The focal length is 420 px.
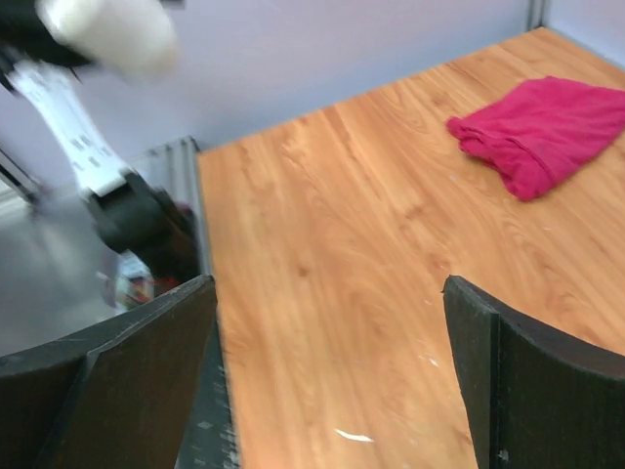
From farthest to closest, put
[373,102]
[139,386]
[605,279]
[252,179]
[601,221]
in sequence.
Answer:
[373,102]
[252,179]
[601,221]
[605,279]
[139,386]

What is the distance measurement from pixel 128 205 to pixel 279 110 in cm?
41.3

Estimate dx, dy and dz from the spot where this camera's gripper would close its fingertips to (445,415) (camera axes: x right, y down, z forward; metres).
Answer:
(0.119, 0.151, 0.234)

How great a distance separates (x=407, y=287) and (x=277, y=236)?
0.200 m

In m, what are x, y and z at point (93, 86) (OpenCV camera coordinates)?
(-0.358, -0.243, 0.713)

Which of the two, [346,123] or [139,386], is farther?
[346,123]

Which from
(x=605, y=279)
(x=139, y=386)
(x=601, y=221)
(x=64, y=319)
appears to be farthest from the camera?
(x=64, y=319)

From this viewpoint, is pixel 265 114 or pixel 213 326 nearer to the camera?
pixel 213 326

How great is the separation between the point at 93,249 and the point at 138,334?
64.5 centimetres

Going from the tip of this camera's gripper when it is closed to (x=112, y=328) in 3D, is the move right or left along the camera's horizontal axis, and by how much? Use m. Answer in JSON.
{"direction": "left", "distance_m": 0.051}

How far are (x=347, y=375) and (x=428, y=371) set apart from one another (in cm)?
8.3

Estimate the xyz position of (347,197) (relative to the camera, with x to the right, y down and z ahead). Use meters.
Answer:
(0.051, -0.053, 0.604)

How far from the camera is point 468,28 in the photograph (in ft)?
2.594

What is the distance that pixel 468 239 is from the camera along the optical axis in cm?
50.1

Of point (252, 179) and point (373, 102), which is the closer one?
point (252, 179)

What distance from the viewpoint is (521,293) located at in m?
0.439

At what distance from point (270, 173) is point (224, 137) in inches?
7.71

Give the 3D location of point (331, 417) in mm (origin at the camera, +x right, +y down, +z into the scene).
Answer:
(19, 180, 411)

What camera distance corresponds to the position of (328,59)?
769 millimetres

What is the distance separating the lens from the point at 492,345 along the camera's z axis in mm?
98

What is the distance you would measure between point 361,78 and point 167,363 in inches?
30.90

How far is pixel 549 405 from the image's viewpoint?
71 mm

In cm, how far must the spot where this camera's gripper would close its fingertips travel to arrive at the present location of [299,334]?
34.6

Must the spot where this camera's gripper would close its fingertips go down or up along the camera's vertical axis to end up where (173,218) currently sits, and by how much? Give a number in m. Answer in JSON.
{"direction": "up", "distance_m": 0.039}

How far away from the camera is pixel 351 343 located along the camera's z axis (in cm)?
45.7

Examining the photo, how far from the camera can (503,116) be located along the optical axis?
59.6 centimetres

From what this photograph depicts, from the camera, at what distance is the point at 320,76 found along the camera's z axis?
0.788 meters
